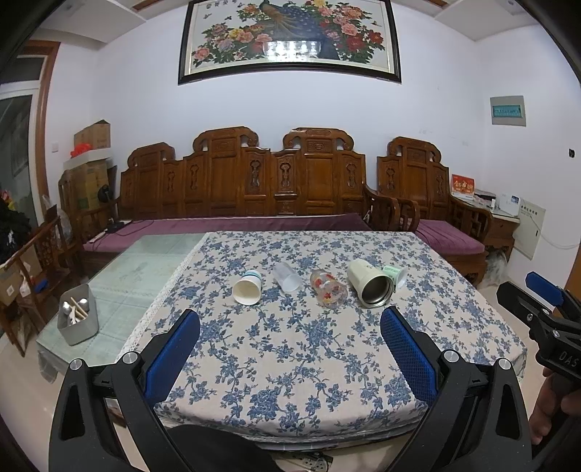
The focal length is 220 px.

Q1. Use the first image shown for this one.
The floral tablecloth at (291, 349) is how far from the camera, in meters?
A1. 0.41

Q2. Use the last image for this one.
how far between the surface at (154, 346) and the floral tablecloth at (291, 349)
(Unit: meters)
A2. 0.37

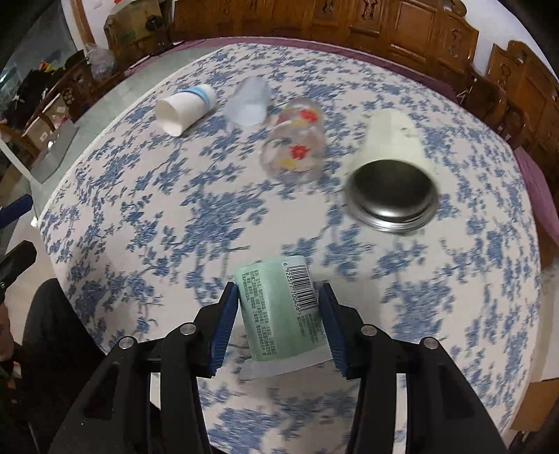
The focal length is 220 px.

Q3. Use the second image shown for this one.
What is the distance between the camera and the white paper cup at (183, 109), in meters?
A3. 0.25

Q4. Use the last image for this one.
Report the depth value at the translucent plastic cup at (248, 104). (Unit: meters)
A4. 0.26

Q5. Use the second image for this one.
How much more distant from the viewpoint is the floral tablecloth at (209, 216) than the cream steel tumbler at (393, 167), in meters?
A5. 0.04

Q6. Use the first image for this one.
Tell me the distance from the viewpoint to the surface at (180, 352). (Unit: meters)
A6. 0.09

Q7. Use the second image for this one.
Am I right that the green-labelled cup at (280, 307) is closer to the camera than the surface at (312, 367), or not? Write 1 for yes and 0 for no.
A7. 1

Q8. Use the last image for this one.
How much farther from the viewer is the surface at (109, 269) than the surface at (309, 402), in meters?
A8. 0.06

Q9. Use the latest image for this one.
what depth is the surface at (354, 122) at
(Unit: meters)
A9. 0.29

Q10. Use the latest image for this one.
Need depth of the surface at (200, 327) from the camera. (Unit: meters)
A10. 0.08

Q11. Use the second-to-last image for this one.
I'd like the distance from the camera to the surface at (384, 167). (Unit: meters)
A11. 1.54

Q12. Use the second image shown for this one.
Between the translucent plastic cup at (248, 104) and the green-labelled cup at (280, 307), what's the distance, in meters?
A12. 0.28

